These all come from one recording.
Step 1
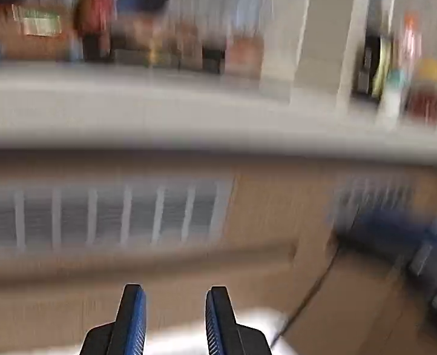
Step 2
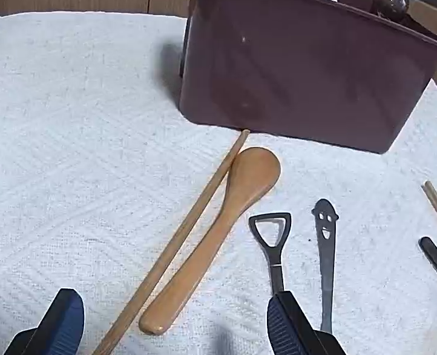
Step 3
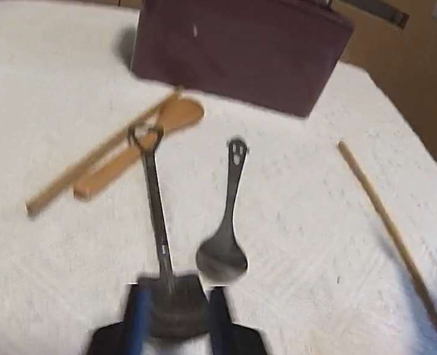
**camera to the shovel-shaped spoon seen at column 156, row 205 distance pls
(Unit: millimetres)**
211 mm

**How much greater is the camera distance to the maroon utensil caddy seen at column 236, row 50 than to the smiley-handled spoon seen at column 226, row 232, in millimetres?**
86 mm

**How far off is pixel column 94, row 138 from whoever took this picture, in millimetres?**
240 mm

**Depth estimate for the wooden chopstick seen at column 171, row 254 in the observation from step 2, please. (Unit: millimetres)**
180 mm

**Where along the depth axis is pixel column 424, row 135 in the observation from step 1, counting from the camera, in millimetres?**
601 mm

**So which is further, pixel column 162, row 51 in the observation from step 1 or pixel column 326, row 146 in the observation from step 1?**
pixel column 162, row 51 in the observation from step 1

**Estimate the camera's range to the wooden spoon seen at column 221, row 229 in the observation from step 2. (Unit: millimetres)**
195 mm

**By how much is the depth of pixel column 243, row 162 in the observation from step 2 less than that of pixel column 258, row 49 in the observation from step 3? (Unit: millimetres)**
71 mm

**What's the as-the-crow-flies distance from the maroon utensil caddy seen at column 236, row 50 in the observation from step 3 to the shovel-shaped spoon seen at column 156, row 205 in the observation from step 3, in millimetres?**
162 mm

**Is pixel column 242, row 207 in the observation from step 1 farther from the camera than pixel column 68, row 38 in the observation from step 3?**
yes

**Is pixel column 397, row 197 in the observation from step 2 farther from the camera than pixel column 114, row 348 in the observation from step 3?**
yes

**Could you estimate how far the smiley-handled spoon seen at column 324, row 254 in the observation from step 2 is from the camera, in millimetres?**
204 mm

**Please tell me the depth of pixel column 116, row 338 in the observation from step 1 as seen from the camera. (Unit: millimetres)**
84 mm

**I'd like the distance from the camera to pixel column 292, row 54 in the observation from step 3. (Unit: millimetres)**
309 mm

